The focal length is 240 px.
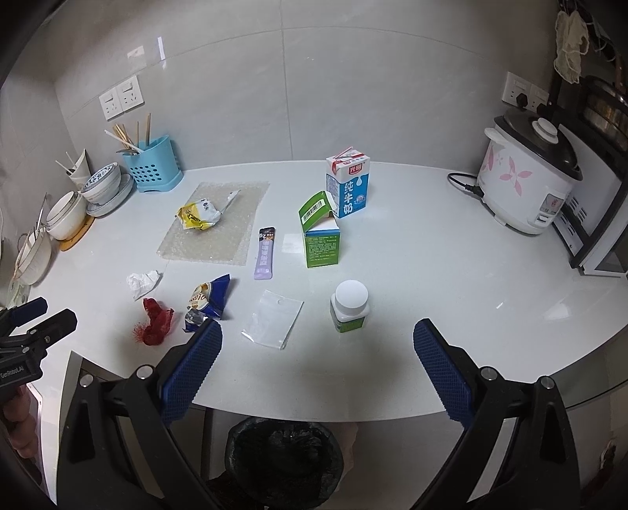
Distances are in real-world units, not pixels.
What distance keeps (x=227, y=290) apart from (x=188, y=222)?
151mm

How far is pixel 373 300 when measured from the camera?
1.095 feet

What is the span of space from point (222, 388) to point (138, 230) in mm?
420

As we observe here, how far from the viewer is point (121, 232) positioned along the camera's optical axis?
446 millimetres

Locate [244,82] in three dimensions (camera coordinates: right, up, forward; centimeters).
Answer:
(-16.6, 37.8, 41.3)

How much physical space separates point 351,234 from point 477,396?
0.367 m

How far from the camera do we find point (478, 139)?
477 millimetres

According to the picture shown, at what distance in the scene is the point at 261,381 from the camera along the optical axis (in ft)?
0.866

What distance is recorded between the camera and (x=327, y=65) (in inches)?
15.20

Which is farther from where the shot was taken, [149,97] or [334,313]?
[149,97]

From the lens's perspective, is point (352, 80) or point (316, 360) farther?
point (352, 80)

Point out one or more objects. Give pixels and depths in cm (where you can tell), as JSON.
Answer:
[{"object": "green box", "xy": [322, 239], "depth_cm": 32.6}, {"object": "black-lined bin", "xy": [285, 457], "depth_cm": 58.8}, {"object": "white-capped bottle", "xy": [350, 305], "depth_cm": 25.7}, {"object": "oven", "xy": [605, 243]}, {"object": "rice cooker", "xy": [530, 183]}, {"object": "milk carton", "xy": [348, 187], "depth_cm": 40.0}]

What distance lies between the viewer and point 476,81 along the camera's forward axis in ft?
1.171

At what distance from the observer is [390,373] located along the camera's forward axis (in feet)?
0.875

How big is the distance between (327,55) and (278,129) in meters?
0.212

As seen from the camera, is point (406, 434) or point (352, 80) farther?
point (406, 434)

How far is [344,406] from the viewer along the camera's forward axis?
24.4cm

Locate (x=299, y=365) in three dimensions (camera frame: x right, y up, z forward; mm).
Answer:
(-25, -136, 278)
